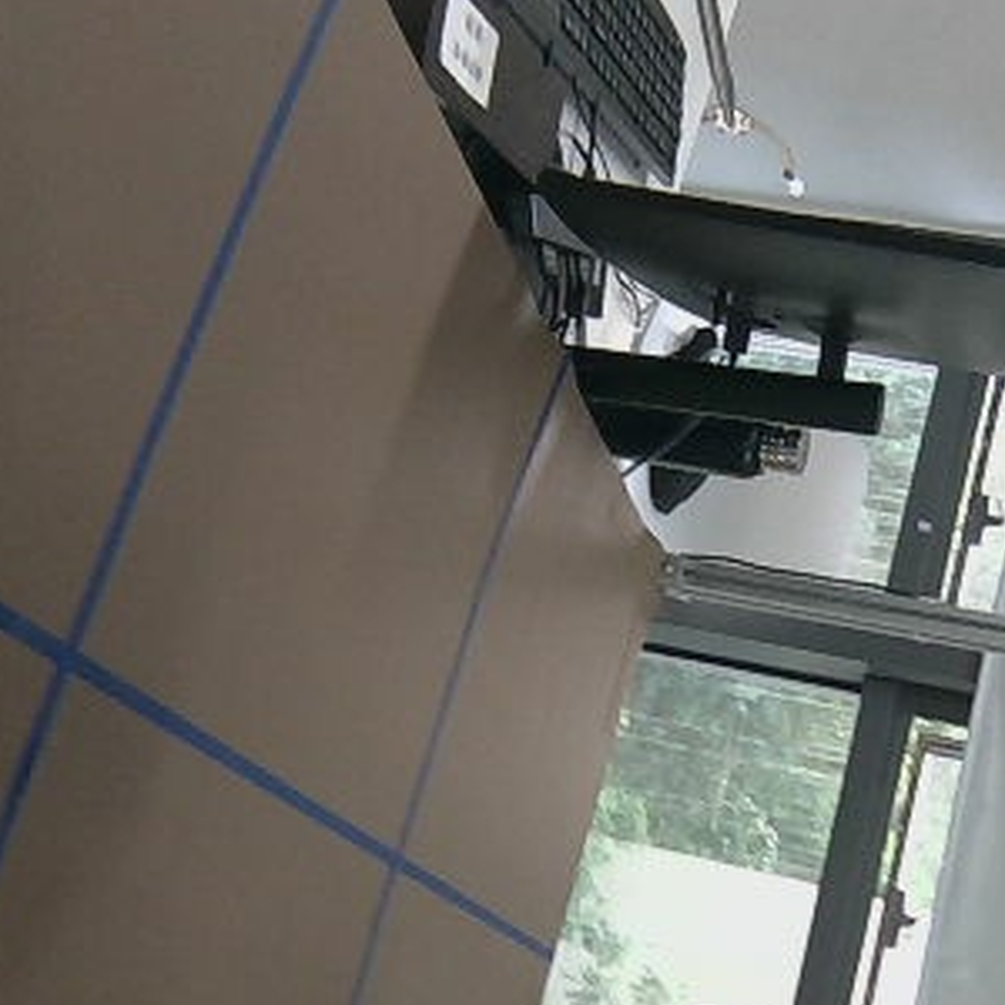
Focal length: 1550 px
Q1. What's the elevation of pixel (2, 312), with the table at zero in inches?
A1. 0.0 in

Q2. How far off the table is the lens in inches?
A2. 17.6 in

